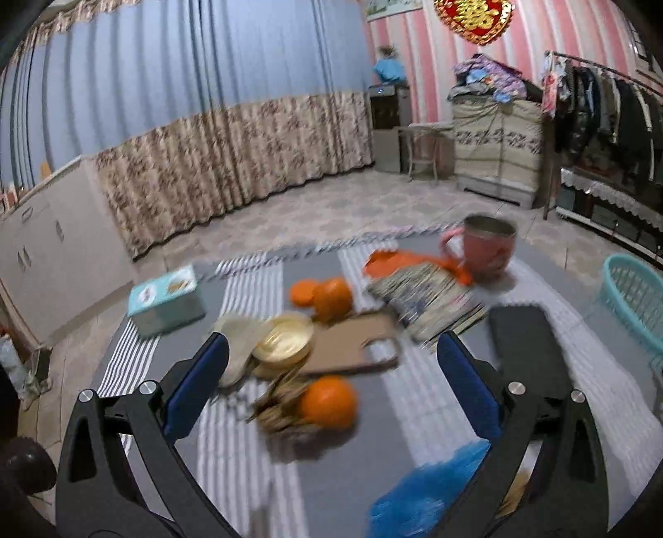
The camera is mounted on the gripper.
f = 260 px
Measured from the camera, point column 213, row 218 is 2.20 metres away.
Measured point to point, point column 321, row 90 and point column 223, row 162 are 1.27 metres apart.
The camera is separated from point column 223, row 162 by 1.96 metres.
Measured from the camera, the farther of point column 488, row 116 and point column 321, row 90 is point column 321, row 90.
Of point column 384, row 198 and point column 531, row 366, the one nearer the lens is point column 531, row 366.
